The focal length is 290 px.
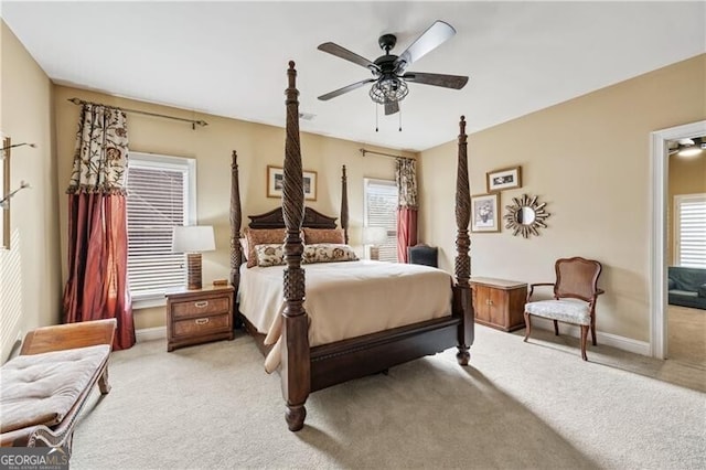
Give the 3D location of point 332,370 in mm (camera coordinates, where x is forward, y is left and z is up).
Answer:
(2037, 141, -934)

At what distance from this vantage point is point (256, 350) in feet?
10.3

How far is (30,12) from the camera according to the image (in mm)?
2053

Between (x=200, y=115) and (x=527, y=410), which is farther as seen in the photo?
(x=200, y=115)

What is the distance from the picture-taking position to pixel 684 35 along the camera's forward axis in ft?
7.74

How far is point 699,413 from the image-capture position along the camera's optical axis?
1993 mm

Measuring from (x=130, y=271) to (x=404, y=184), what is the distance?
425 centimetres

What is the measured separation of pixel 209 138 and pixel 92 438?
3217 millimetres

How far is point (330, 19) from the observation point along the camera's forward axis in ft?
7.05

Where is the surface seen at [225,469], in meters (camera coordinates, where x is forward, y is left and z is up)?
(1.57, 0.68, -1.25)

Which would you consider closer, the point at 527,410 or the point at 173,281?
the point at 527,410

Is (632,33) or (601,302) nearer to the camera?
(632,33)

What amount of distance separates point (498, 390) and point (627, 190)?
2502mm

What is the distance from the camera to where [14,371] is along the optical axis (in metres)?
1.65

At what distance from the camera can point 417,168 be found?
5.67m

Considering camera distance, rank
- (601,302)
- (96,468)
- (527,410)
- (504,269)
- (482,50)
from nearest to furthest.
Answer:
(96,468) → (527,410) → (482,50) → (601,302) → (504,269)

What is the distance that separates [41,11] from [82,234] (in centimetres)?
192

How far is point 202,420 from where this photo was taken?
6.48ft

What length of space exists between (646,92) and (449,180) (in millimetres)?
2529

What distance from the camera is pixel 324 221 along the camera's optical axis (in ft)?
14.9

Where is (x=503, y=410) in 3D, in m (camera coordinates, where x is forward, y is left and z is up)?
(2.05, -1.05, -1.22)

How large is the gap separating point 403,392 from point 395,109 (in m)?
2.43

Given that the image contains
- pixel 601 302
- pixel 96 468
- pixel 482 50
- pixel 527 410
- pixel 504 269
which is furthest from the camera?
pixel 504 269
